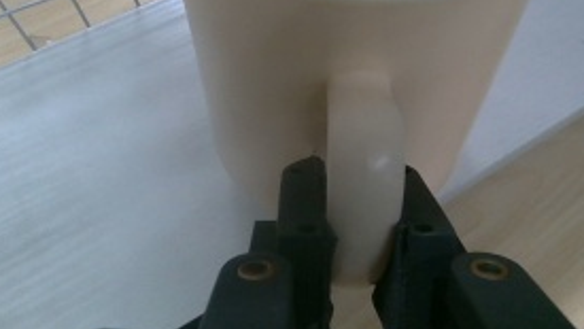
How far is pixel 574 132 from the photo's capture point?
7.32 inches

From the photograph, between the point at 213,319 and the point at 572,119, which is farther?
the point at 572,119

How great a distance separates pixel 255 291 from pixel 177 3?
18.3 cm

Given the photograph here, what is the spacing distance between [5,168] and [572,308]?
20.9cm

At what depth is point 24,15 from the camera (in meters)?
0.24

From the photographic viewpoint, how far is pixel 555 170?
17.7 centimetres

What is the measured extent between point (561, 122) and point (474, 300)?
137 millimetres

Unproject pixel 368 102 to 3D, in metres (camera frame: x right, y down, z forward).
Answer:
(0.013, -0.010, 0.078)

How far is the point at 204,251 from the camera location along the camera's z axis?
0.15m

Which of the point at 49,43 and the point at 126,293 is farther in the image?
the point at 49,43

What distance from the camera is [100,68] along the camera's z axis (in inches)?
7.82

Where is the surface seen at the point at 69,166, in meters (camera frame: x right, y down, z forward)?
(-0.083, 0.001, 0.174)

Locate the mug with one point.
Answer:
(362, 30)

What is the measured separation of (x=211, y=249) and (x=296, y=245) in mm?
82

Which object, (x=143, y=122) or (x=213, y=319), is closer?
(x=213, y=319)

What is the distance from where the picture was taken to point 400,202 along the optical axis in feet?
0.26

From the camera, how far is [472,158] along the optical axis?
0.541 ft

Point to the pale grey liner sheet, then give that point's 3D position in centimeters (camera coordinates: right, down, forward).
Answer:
(64, 200), at (-8.1, 1.3, 16.7)

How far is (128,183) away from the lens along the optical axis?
0.553 ft
